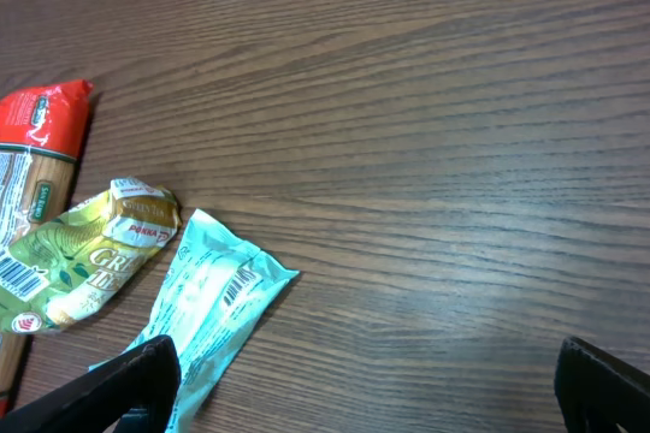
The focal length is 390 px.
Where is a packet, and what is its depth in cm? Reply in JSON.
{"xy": [57, 274], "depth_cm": 25.5}
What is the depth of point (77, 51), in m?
0.358
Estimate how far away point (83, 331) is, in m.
0.287
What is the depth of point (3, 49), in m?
0.394
